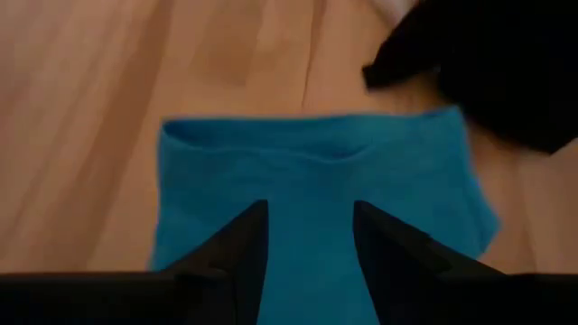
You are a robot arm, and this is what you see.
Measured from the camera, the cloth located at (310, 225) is one hundred ninety-six millimetres away.
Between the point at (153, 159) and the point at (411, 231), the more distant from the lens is the point at (153, 159).
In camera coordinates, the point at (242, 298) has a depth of sixty-eight millimetres.
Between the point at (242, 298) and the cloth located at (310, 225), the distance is one hundred thirty-one millimetres.
